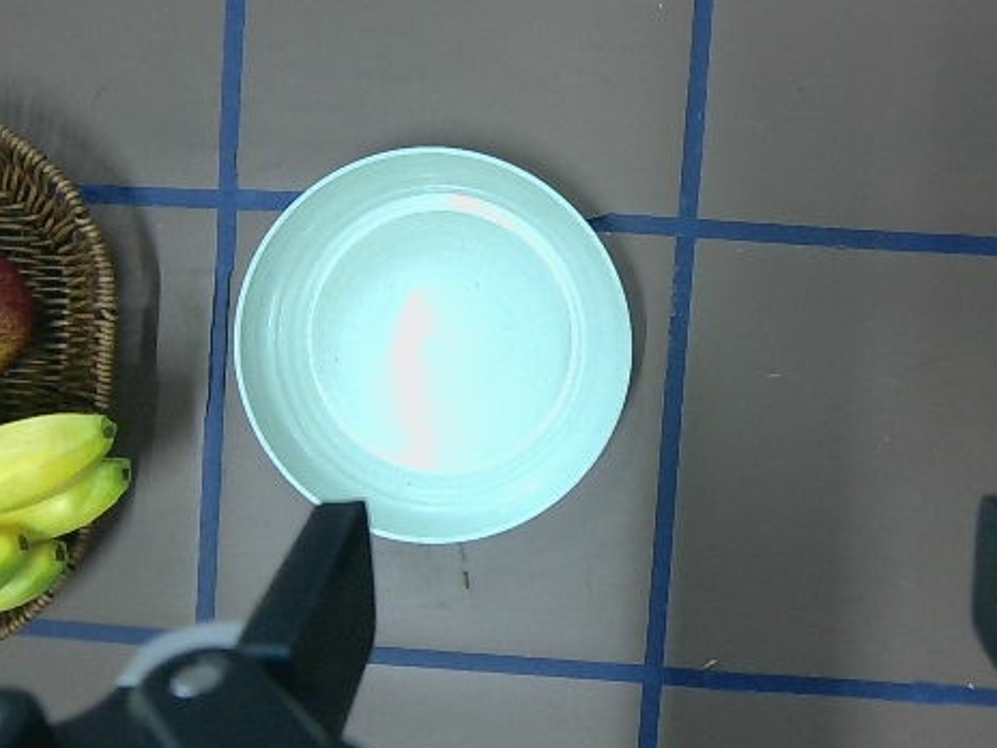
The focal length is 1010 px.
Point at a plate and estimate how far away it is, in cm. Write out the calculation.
Position in the image: (432, 323)
Edges: (235, 346), (630, 346)
Size in the image = 630 - 235 = 395 px
True size ≈ 19.9 cm
Depth = focal length · true size / size in the image = 1010 · 19.9 / 395 = 50.9 cm
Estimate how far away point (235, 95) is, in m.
0.522
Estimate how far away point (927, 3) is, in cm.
51.2
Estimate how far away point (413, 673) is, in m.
0.536
